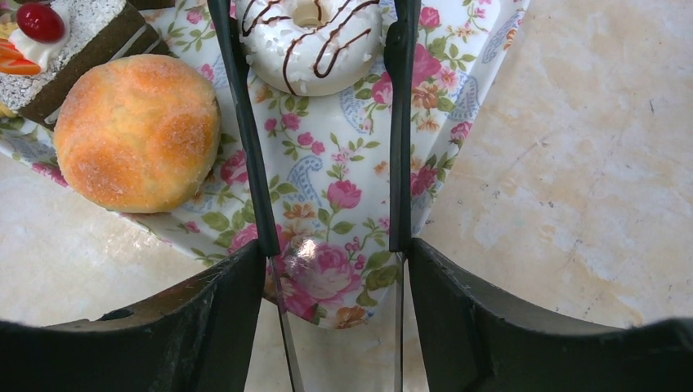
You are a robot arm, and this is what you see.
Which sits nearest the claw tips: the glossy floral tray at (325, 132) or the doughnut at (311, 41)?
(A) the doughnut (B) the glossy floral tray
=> B
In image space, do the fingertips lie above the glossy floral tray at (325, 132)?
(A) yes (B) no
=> B
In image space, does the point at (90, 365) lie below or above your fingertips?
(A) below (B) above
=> A
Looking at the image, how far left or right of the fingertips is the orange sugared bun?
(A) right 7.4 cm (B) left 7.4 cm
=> B
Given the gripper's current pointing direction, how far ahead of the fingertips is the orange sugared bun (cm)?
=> 2.3 cm
